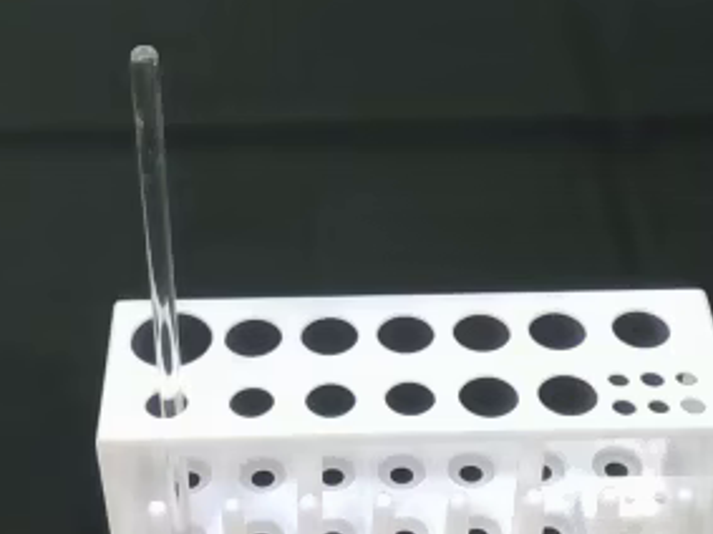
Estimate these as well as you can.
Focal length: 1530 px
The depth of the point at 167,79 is 84.1 centimetres.
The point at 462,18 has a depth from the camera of 88.2 centimetres.
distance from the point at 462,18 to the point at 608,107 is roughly 11.2 centimetres
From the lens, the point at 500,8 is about 89.1 centimetres away.
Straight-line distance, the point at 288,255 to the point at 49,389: 13.2 centimetres.
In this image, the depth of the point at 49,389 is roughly 67.4 centimetres.
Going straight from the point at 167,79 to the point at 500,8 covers 19.9 centimetres.
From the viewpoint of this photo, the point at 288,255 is 73.5 centimetres away.
